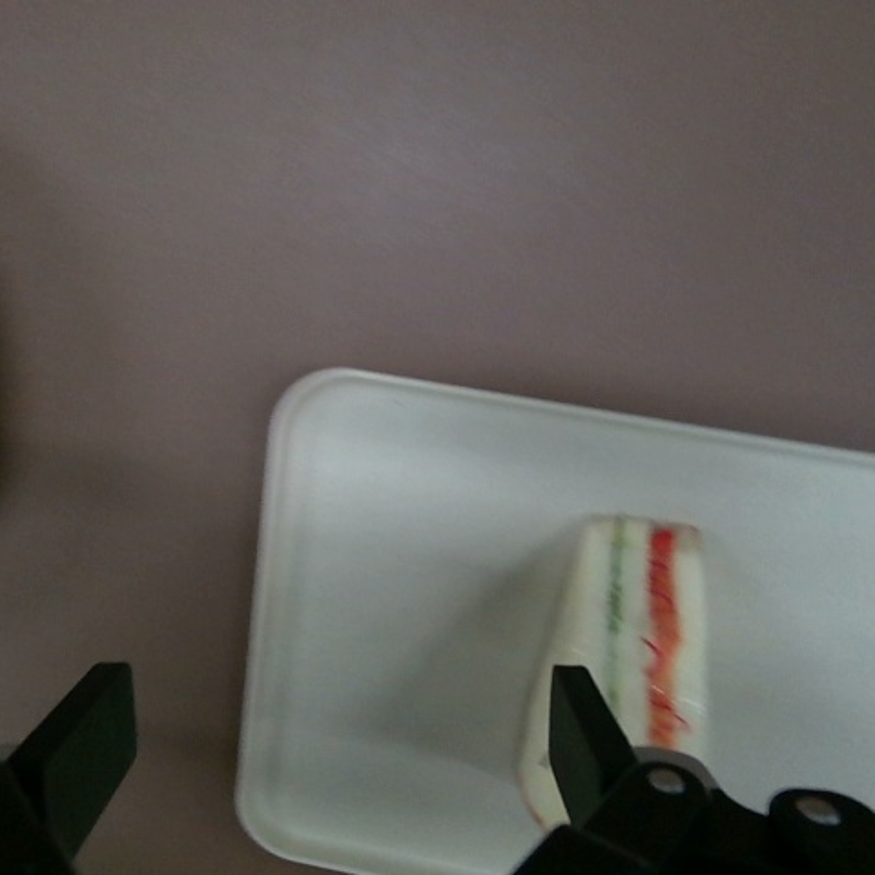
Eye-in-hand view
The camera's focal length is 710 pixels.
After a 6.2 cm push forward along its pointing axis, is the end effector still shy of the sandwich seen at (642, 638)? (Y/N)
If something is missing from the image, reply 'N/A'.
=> Y.
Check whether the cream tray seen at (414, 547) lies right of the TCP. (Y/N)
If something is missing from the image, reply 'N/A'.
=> Y.
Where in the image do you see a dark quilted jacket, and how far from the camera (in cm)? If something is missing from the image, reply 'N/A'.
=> N/A
